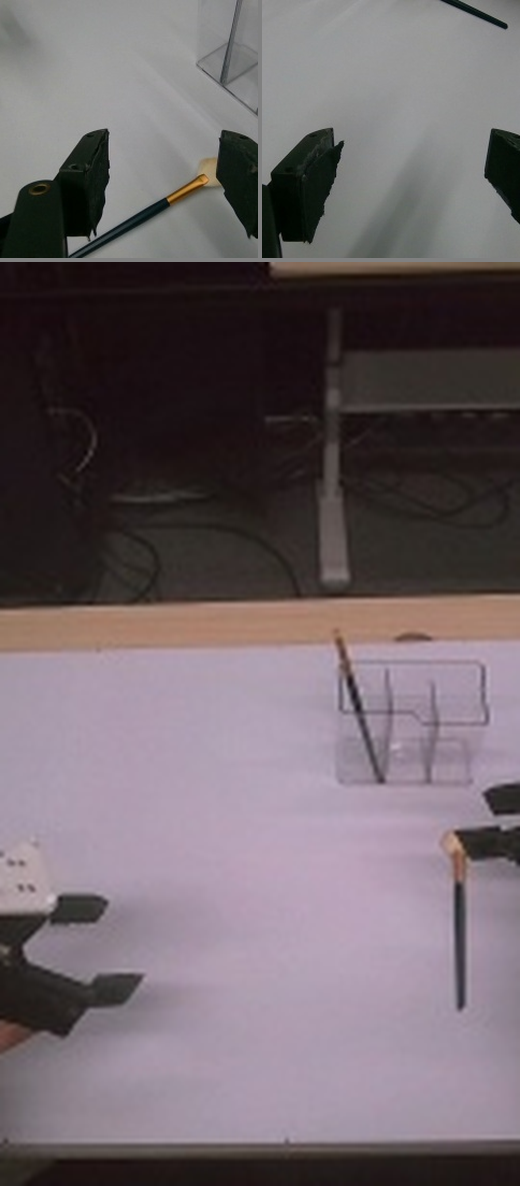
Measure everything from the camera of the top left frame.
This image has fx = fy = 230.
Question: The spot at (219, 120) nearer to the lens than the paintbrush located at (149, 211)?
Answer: no

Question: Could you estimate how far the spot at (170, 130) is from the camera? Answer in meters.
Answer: It's 0.211 m away.

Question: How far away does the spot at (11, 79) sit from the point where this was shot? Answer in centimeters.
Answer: Roughly 29.6 cm.

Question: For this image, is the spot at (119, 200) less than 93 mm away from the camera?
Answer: no

